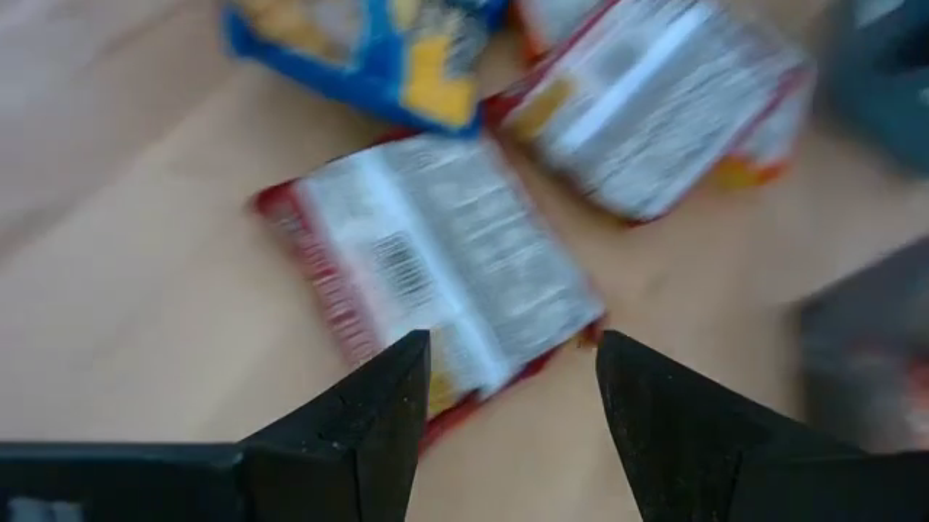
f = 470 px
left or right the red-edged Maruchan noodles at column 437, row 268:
Left
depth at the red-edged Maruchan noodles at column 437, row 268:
18.9 cm
